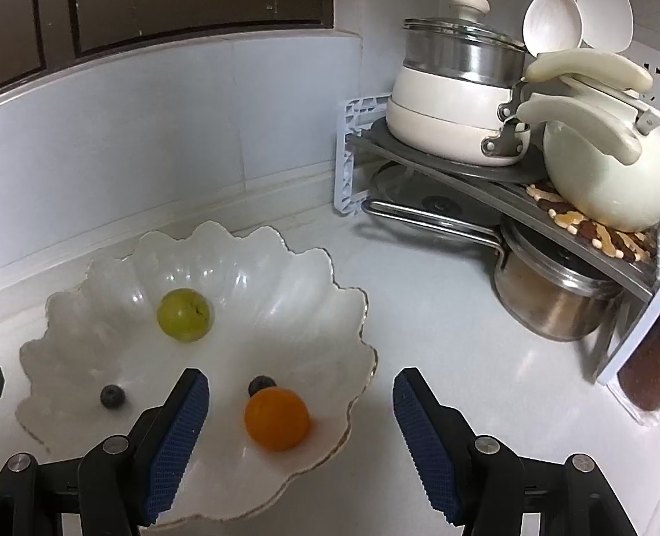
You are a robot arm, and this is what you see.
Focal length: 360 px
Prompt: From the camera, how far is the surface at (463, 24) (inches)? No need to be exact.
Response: Roughly 11 in

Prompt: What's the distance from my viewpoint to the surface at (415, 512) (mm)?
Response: Roughly 203 mm

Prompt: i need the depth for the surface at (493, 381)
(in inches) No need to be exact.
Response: Roughly 12 in

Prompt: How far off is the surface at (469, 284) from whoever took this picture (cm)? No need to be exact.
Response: Roughly 40 cm

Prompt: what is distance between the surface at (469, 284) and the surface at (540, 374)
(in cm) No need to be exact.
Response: Roughly 14 cm

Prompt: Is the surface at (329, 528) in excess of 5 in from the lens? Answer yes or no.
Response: Yes

